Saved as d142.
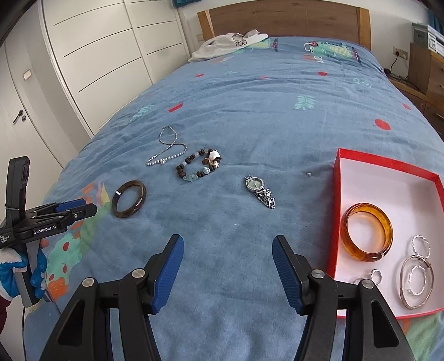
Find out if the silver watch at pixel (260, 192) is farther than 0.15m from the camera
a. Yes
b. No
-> a.
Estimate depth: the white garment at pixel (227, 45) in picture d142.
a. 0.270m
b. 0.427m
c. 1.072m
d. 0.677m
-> c.
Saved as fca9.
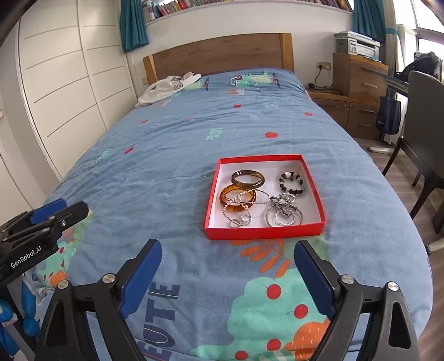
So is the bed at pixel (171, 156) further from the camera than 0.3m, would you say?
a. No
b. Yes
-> b.
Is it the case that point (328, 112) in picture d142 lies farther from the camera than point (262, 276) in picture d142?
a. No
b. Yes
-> b.
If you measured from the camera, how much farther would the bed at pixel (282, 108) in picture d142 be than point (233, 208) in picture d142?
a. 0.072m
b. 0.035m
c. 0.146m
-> c.
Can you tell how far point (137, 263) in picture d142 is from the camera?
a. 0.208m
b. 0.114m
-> a.
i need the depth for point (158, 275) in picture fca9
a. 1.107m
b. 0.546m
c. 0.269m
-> c.
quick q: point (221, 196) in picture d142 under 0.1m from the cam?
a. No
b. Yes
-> a.
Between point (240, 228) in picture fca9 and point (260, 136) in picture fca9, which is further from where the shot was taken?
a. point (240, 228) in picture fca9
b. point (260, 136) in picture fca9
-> b.
